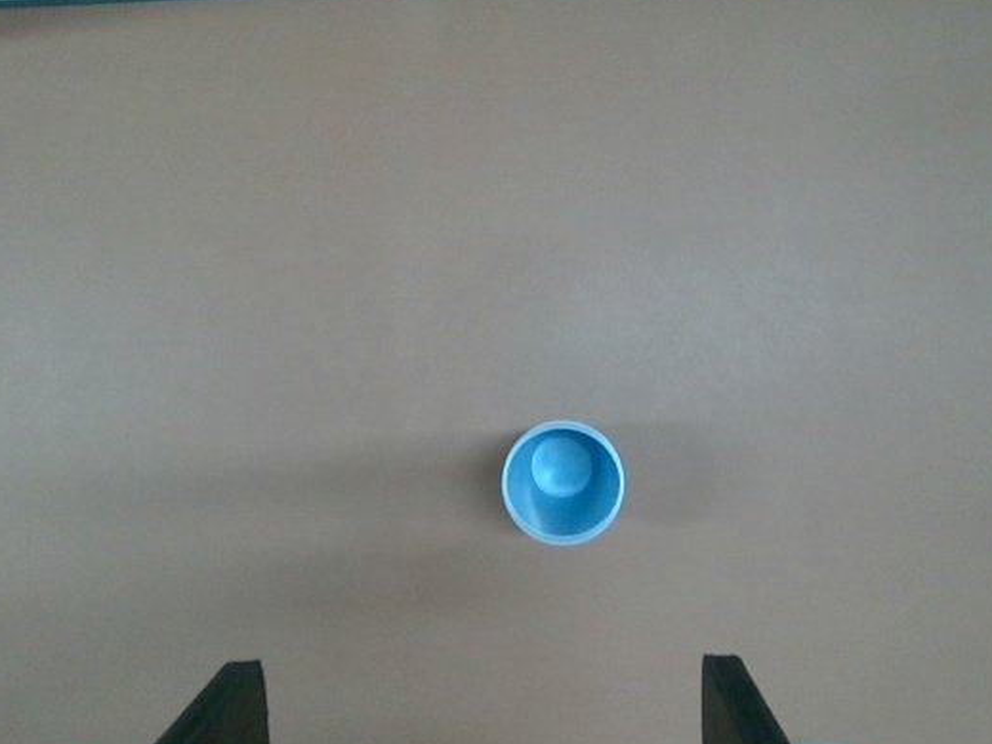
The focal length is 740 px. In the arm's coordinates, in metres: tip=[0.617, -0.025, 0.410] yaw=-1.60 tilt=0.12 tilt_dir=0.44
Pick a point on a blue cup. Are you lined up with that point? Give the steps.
Blue cup: at (563, 475)
Spot straight below the gripper: (544, 475)
Gap right in the image ≈ 0.015 m
Gap up in the image ≈ -0.001 m
Image right, in the arm's axes = (cos(yaw), sin(yaw)) = (cos(-1.60), sin(-1.60)) = (-0.029, -1.000)
Image up, in the arm's axes = (-sin(yaw), cos(yaw)) = (1.000, -0.029)
Move = gap right × image right + gap up × image up = 0.015 × (-0.029, -1.000) + (-0.001) × (1.000, -0.029) = (-0.001, -0.015) m
Goal = tip + move = (0.617, -0.025) + (-0.001, -0.015) = (0.616, -0.040) m
Distance to move = √((-0.001)² + (-0.015)²) = 0.015 m
Lined up (within 0.02 m)? 0.015 < 0.02, so yes
